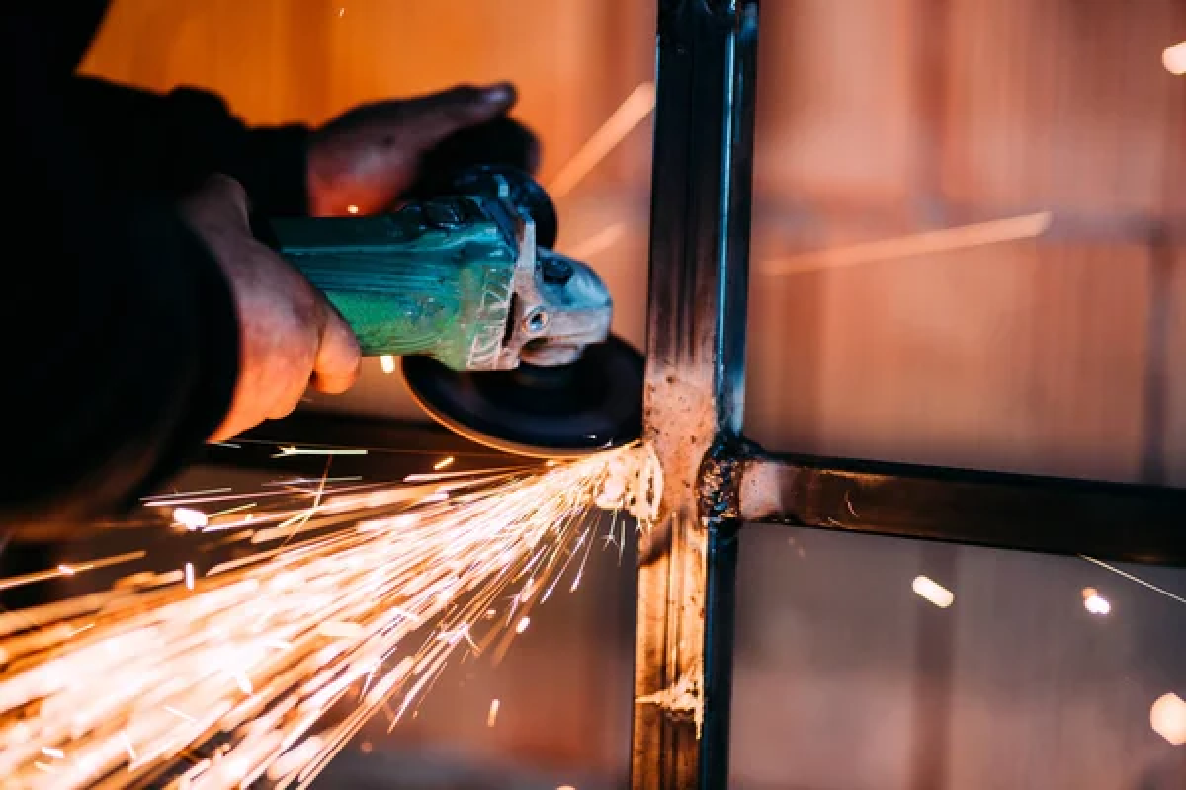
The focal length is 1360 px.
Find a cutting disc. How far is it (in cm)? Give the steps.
Location: (538, 401)
Endpoints: (418, 401), (641, 403)
Apparent span = sqrt((641 - 418)^2 + (403 - 401)^2) = 223 px
Physical span ≈ 12.2 cm
Depth = focal length * physical span / apparent span = 1360 * 12.2 / 223 = 74.4 cm
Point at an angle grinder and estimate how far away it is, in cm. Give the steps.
Location: (479, 313)
Endpoints: (269, 222), (641, 427)
Apparent span = sqrt((641 - 269)^2 + (427 - 222)^2) = 425 px
Physical span ≈ 21.4 cm
Depth = focal length * physical span / apparent span = 1360 * 21.4 / 425 = 68.5 cm
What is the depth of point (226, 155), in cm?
81.5
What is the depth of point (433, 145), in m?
0.799
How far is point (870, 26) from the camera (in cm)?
74.2
